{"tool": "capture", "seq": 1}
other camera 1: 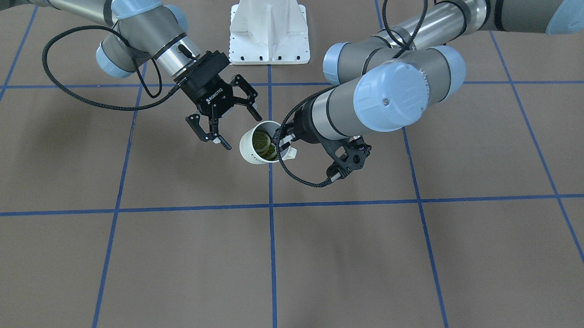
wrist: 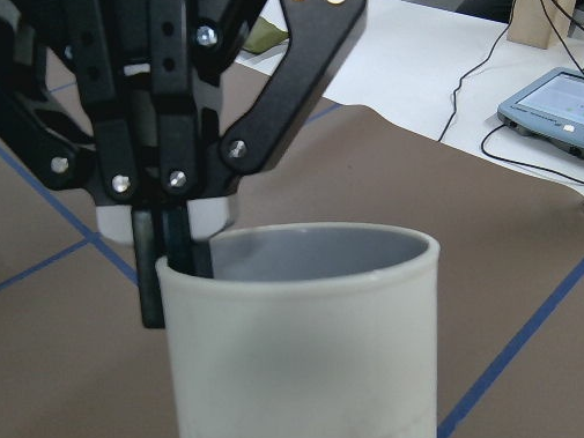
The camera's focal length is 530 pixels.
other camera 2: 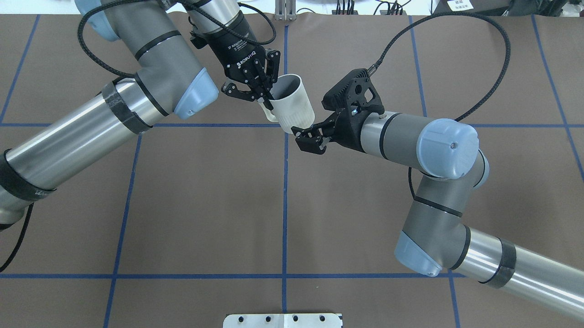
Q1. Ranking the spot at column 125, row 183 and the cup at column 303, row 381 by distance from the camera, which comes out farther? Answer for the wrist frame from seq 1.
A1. spot at column 125, row 183

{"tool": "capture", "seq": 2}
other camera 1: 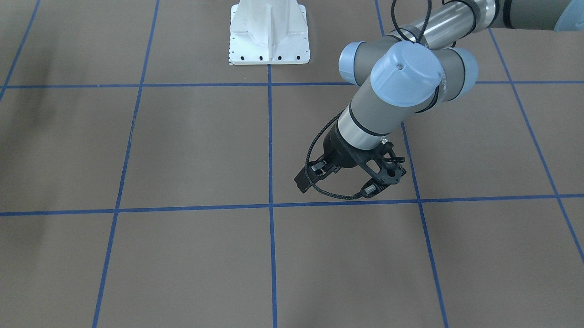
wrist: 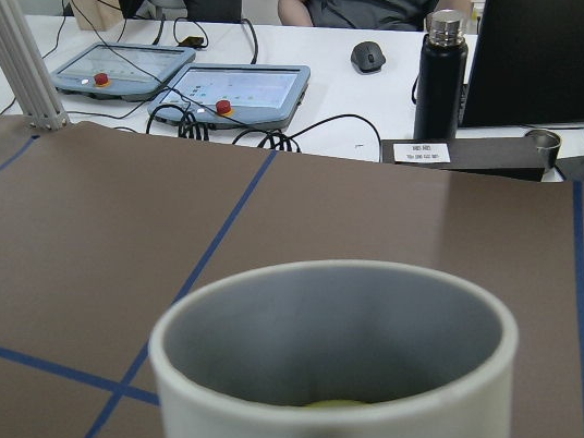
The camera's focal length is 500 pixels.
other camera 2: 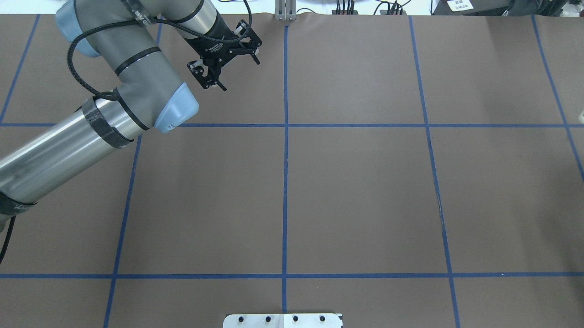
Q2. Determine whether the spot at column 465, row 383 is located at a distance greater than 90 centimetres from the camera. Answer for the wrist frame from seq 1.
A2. no

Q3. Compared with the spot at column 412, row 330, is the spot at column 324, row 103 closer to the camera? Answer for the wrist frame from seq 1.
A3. no

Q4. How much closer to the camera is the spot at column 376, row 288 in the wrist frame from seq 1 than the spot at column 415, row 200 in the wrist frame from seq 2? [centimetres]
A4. 48

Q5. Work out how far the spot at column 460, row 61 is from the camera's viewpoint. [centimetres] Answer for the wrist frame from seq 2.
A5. 75

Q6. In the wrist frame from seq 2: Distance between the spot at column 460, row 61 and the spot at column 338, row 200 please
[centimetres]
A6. 31

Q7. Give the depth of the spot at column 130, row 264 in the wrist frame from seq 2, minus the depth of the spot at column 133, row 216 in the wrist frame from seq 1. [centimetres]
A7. 41

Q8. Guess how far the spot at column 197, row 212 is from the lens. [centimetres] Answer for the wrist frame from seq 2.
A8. 65

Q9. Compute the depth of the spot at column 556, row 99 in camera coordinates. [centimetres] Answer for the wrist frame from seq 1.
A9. 90

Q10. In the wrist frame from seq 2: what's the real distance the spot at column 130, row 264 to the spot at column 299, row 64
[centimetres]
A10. 74

